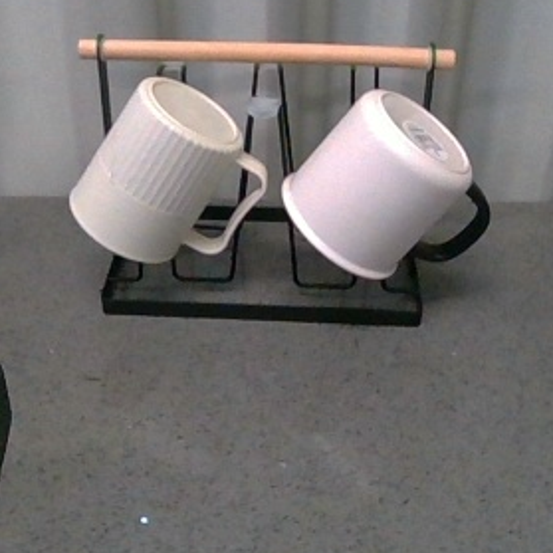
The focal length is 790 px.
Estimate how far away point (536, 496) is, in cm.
42.5
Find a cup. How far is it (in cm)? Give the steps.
Pixel: (169, 147)
Edges: (126, 256), (221, 107)
Size in pixels = √((221 - 126)² + (256 - 107)²) = 177 px
True size ≈ 11.5 cm
Depth = focal length × true size / size in pixels = 790 × 11.5 / 177 = 51.3 cm
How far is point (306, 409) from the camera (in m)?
0.481
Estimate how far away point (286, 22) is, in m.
0.641
